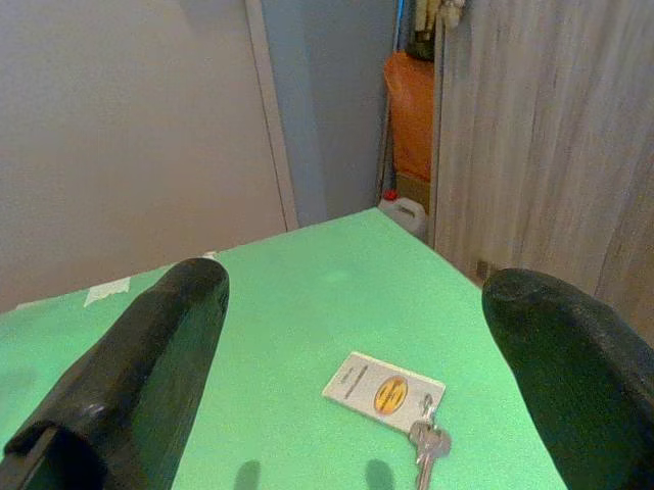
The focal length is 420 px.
Prompt: Tell me the distance from the viewpoint to the point at column 113, row 72. Answer in metres. Digits only.
Response: 0.772

Prompt: Is it the case that the point at column 345, row 349 is closer to the camera than the keys located at column 429, row 445? (yes/no)
Response: no

Prompt: How much distance lies between the keys located at column 429, row 445 and the point at column 585, row 186, point to point in metres? Digits only.
Response: 0.581

Prompt: If you measured straight from the point at column 565, row 356 to the point at column 345, row 349 with a ruler, what would you get in metres? Digits only.
Response: 0.297

Prompt: What's the distance between the point at column 489, row 216 and the point at column 113, row 72 in metres? Digits only.
Response: 0.790

Prompt: quick check: the point at column 154, row 109 or the point at column 280, row 454 closer to cam?
Response: point at column 280, row 454

Prompt: What's the range from the camera to the point at column 565, row 356 in metres? Digits only.
Response: 0.073

